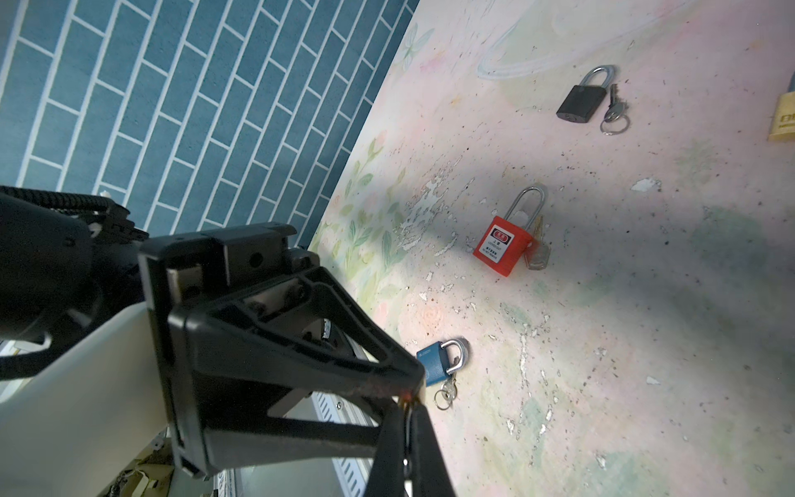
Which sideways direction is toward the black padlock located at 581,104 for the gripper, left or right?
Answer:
right
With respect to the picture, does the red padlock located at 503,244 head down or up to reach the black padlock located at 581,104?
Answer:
up
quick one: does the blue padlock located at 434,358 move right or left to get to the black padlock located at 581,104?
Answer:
right
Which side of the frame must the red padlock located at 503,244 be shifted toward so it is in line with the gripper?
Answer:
left
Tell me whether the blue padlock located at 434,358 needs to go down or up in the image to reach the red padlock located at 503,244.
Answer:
up
